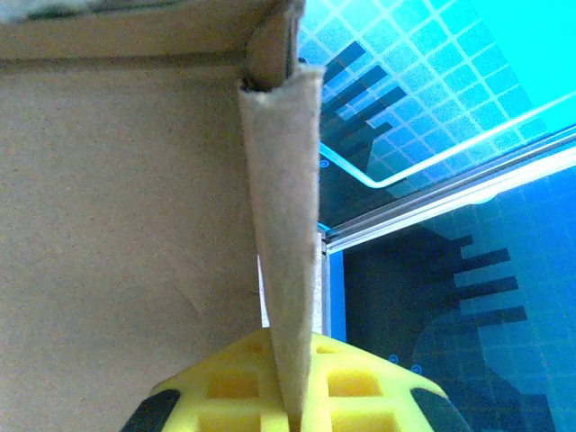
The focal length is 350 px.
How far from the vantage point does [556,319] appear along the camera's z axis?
44.4 centimetres

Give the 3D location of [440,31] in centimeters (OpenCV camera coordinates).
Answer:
(16.1, -20.1, 37.2)

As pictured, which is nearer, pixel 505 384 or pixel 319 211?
pixel 505 384

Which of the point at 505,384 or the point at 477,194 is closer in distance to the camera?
the point at 505,384

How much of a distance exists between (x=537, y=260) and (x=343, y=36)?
1.302 ft

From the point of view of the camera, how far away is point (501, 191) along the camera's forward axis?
21.55 inches

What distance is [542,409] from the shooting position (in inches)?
16.64

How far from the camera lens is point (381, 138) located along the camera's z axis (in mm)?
514

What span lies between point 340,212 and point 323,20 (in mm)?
388

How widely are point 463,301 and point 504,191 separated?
7.29 inches

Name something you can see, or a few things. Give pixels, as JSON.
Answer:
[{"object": "paper box", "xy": [135, 180]}]

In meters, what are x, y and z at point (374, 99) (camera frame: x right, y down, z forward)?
(0.111, -0.156, 0.455)

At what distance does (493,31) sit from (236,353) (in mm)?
436

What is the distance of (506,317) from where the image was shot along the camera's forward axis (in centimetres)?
48.7

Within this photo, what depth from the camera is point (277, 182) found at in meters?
0.047

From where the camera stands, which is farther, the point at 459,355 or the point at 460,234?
the point at 460,234

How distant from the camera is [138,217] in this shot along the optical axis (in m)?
0.107

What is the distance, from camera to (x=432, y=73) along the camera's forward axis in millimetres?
417
